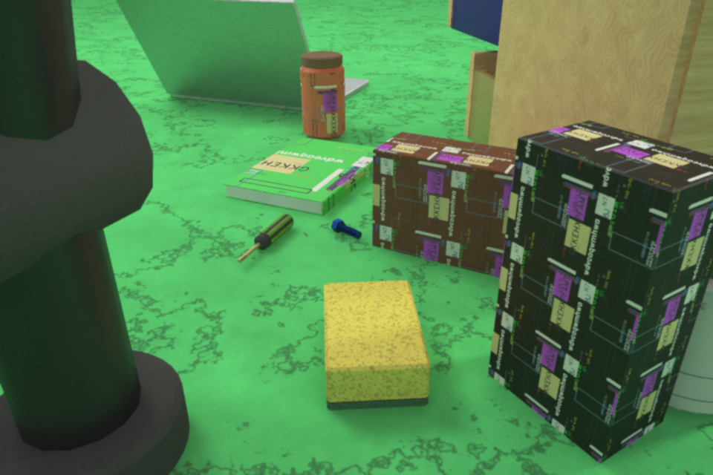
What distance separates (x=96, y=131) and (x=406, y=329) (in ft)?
0.757

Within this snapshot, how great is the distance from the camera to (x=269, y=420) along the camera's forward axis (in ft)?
1.206

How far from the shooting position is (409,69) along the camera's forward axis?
4.290ft

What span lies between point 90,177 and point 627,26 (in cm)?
39.2

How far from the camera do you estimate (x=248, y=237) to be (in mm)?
590

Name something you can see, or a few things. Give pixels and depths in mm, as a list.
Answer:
- box [601,279]: 300 mm
- laptop [226,50]: 949 mm

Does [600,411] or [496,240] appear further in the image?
[496,240]

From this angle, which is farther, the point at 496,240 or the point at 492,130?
the point at 492,130

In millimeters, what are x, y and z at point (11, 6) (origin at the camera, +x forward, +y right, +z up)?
(206, -123, 82)

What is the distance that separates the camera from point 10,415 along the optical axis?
32.6 centimetres

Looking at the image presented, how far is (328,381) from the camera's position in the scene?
14.29 inches

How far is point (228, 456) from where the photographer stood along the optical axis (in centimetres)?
34.3

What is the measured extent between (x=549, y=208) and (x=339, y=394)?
17.2 centimetres

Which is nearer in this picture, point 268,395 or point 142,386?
point 142,386

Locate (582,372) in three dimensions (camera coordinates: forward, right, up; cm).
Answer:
(32.8, 12.8, -7.7)

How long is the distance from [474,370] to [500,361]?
0.086 feet

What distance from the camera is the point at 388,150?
52.2 centimetres

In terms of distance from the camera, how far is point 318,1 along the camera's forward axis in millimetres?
2636
